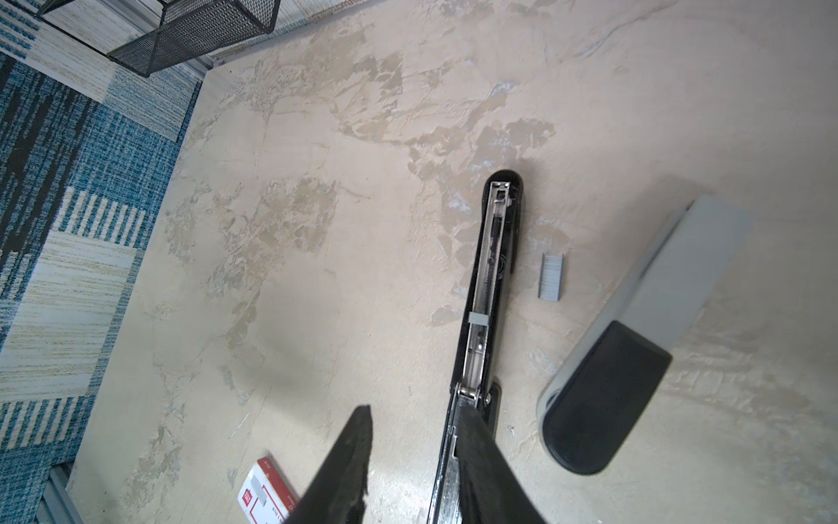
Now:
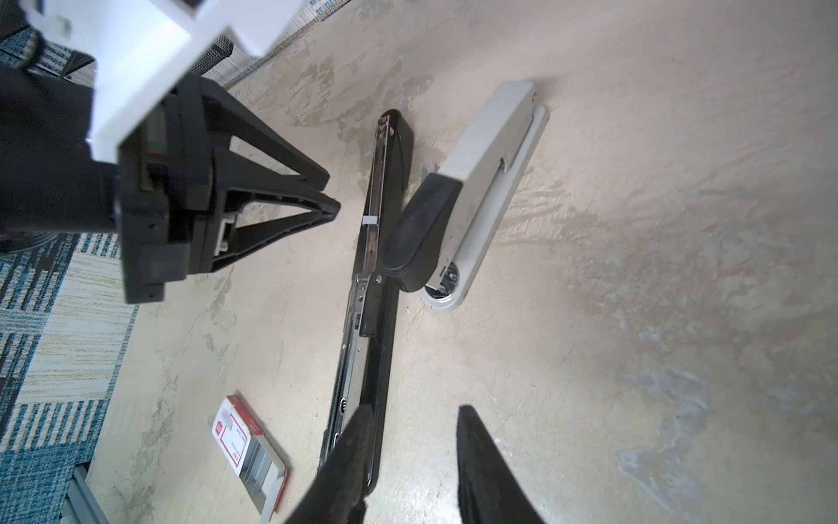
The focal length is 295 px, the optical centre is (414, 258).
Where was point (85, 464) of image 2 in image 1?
[64, 466]
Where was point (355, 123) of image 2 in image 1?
[435, 157]
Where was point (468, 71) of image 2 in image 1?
[610, 136]
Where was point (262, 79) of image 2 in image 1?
[295, 55]
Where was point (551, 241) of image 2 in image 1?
[734, 411]
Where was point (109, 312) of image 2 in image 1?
[92, 300]
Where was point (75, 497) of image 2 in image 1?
[52, 501]
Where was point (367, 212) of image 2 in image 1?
[471, 306]
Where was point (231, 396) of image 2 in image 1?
[261, 459]
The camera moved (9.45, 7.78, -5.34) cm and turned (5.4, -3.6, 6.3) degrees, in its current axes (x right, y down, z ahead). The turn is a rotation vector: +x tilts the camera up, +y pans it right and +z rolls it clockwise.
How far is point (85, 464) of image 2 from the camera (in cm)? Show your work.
Match in image 1: (64, 466)
Lens distortion: small, but non-square pixels can throw off triangulation
Depth by eye: about 55.5 cm
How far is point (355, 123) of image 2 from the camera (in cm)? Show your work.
Match in image 1: (435, 157)
Lens distortion: small, but non-square pixels can throw off triangulation
Depth by eye: about 33.1 cm
